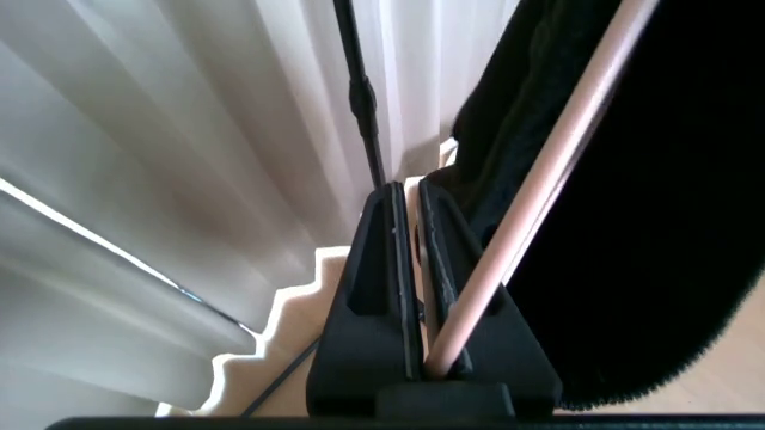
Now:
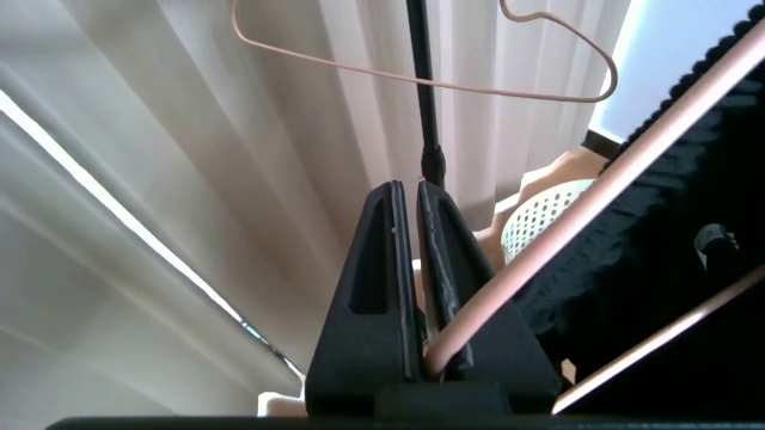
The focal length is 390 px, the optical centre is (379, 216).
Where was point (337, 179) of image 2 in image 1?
[265, 126]
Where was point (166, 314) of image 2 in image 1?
[86, 290]
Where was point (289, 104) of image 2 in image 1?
[195, 39]
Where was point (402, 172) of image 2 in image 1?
[337, 114]
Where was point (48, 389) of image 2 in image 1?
out of view
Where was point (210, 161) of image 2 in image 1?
[107, 112]
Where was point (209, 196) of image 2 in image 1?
[114, 153]
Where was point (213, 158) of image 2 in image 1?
[109, 107]
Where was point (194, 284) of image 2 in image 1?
[113, 254]
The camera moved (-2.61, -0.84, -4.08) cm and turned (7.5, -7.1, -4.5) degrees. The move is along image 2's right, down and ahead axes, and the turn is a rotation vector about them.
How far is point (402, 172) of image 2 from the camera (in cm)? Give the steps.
Match in image 1: (337, 114)
Lens distortion: small
With the camera's turn undone = (337, 114) rotated by (-7.5, 7.1, 4.5) degrees = (392, 166)
Parallax in x = 392 − 402 = -10 px
Pixels from centre = 392 − 379 = 13 px
Depth = (focal length × move right − pixels from centre × move ahead) / parallax = (390 × (-2.61) − 13 × (-4.08)) / (-10) = (-1017.9 − (-53.04)) / (-10) = -964.86 / (-10) = 96.5 cm
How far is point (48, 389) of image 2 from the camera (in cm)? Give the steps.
Match in image 1: out of view, so can't triangulate
Estimated depth ≈ 67.6 cm
